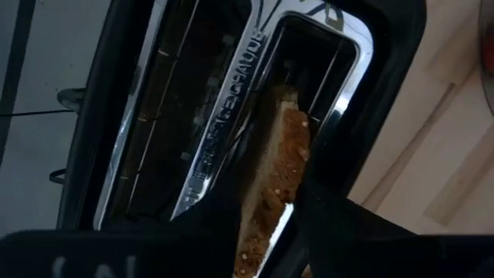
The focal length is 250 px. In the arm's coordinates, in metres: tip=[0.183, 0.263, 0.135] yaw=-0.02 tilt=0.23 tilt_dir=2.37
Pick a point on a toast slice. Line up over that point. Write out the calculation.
Toast slice: pixel (279, 167)
Spot straight below the gripper: (271, 185)
Gap right in the image ~ 0.005 m
Gap up in the image ~ 0.015 m
Image right, in the arm's axes = (cos(yaw), sin(yaw)) = (cos(-0.02), sin(-0.02)) = (1.000, -0.020)
Image up, in the arm's axes = (-sin(yaw), cos(yaw)) = (0.020, 1.000)
Move = gap right * image right + gap up * image up = 0.005 * (1.000, -0.020) + 0.015 * (0.020, 1.000) = (0.005, 0.015) m
Goal = tip + move = (0.183, 0.263) + (0.005, 0.015) = (0.188, 0.278) m
Distance to move = sqrt(0.005**2 + 0.015**2) = 0.016 m
Already lined up (within 0.02 m)? 0.016 < 0.02, so yes
